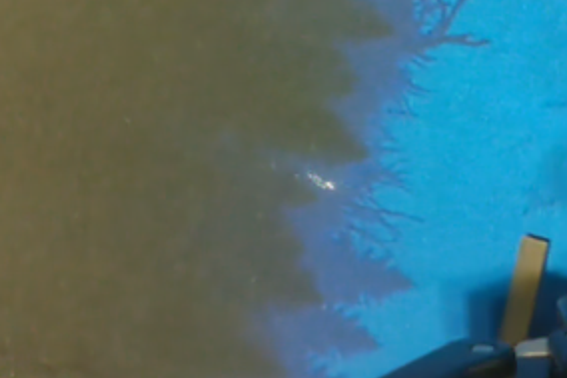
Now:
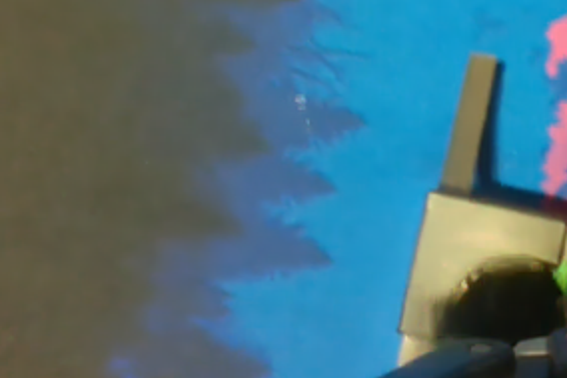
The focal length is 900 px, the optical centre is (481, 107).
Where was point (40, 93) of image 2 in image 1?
[109, 227]
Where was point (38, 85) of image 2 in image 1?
[108, 219]
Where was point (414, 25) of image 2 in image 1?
[470, 195]
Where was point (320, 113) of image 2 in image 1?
[372, 271]
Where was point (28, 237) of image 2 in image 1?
[80, 366]
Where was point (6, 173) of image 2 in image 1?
[67, 302]
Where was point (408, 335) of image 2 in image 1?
out of view
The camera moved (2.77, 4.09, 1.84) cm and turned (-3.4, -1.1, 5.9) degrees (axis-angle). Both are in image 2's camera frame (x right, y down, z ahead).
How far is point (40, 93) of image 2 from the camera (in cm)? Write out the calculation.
In image 1: (109, 227)
Lens distortion: small
Without the rotation = (109, 227) rotated by (3.4, 1.1, -5.9) degrees = (143, 208)
Shift in y = 208 − 93 = 115 px
Pixels from centre = 208 − 107 = 101 px
Depth = (focal length × move down − pixels from centre × move ahead) / shift = (900 × 4.09 − 101 × 1.84) / 115 = (3681 − 185.84) / 115 = 3495.16 / 115 = 30.4 cm
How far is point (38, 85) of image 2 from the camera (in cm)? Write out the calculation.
In image 1: (108, 219)
Lens distortion: small
Without the rotation = (108, 219) rotated by (3.4, 1.1, -5.9) degrees = (141, 201)
Shift in y = 201 − 85 = 116 px
Pixels from centre = 201 − 107 = 94 px
Depth = (focal length × move down − pixels from centre × move ahead) / shift = (900 × 4.09 − 94 × 1.84) / 116 = (3681 − 172.96) / 116 = 3508.04 / 116 = 30.2 cm
